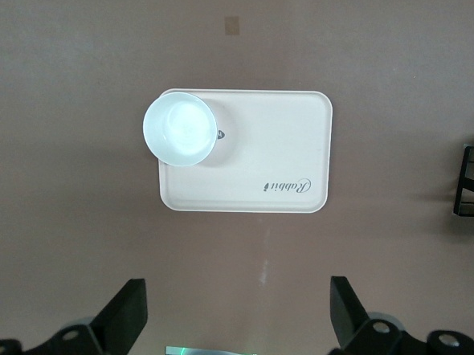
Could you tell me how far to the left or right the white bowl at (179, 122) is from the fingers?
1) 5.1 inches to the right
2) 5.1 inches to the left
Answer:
2) 5.1 inches to the left
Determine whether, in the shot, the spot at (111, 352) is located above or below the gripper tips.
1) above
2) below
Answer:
2) below
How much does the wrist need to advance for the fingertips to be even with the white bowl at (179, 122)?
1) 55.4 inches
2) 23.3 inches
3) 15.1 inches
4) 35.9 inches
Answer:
3) 15.1 inches
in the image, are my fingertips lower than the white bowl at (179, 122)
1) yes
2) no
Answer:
1) yes
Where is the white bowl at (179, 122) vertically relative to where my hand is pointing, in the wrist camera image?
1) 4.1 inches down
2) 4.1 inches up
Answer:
2) 4.1 inches up
